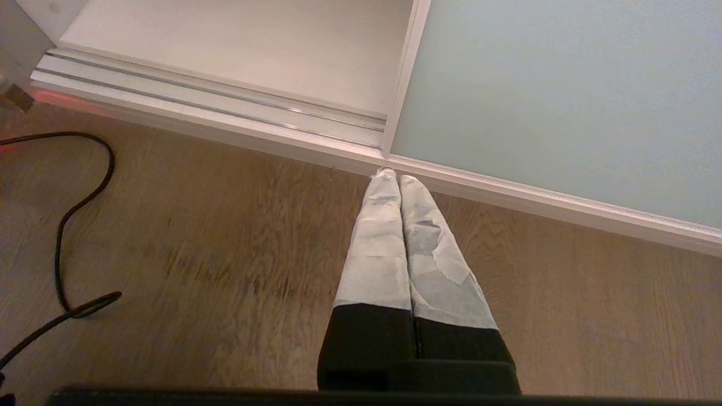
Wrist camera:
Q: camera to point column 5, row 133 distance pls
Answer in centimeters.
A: The camera is 77.3 cm from point column 5, row 133.
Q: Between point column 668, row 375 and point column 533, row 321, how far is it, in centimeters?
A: That's roughly 27.6 cm.
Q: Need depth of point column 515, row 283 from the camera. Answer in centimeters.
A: Around 75.1 cm.
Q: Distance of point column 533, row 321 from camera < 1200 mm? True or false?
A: True.
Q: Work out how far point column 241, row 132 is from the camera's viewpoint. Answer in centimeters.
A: 75.9 cm, roughly.
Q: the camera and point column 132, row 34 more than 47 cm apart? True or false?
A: True.
